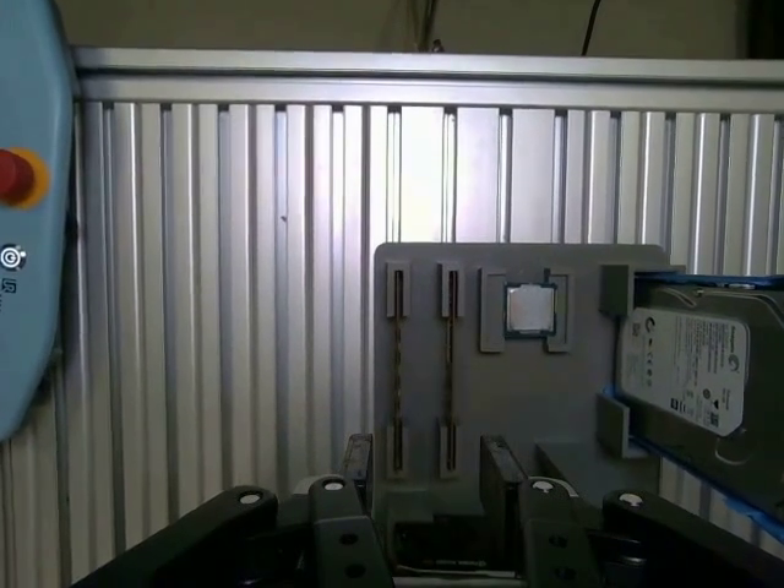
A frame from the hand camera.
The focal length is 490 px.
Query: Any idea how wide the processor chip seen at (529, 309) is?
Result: about 3.3 cm
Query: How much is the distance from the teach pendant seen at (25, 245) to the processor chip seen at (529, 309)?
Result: about 32.6 cm
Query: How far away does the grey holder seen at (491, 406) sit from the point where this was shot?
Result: about 34.3 cm
